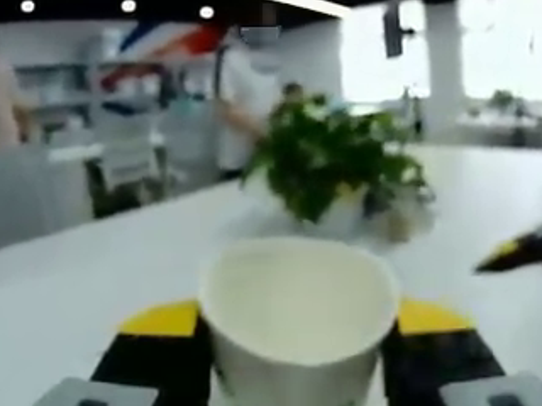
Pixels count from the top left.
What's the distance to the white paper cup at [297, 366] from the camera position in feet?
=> Close to 0.3 feet.
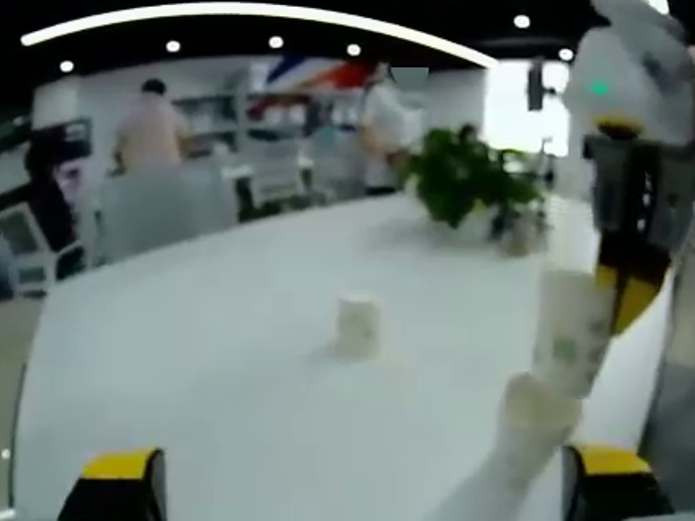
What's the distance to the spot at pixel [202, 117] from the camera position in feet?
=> Close to 14.9 feet.
